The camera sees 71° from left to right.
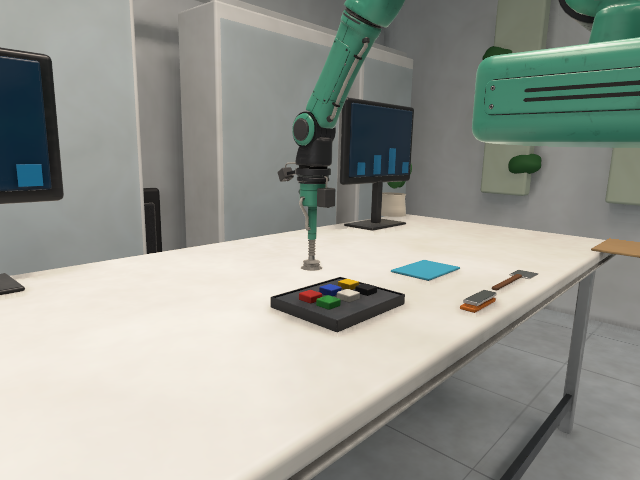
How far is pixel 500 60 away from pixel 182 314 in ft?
2.378

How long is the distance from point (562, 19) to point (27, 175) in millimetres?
3429

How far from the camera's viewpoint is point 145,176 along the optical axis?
2654 mm

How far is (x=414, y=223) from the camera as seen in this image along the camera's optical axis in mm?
2103

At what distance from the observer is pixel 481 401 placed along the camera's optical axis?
7.011 ft

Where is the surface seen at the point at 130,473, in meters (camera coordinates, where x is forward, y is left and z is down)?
(0.459, 0.193, 0.238)

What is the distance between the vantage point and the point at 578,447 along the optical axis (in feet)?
5.959

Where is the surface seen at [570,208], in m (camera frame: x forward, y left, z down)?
(3.237, -1.798, -0.226)

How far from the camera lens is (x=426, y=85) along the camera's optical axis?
3874mm

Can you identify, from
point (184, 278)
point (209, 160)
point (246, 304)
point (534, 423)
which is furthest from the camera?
point (209, 160)

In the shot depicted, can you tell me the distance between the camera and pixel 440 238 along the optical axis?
175.1 cm

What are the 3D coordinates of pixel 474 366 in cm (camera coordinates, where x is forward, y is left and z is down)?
(248.6, -85.2, 69.7)

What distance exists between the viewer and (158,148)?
2.687 meters

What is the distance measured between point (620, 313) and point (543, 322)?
51.3cm

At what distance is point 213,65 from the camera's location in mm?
2233

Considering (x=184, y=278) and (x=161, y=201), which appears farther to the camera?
(x=161, y=201)

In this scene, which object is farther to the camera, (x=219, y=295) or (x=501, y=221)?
(x=501, y=221)

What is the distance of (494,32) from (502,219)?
143.1 cm

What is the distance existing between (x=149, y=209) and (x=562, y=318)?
287.2 centimetres

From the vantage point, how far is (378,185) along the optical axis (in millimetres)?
1965

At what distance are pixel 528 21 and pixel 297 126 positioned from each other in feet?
9.957

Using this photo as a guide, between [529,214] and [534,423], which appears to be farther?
[529,214]

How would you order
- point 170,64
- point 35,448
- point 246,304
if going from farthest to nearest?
1. point 170,64
2. point 246,304
3. point 35,448
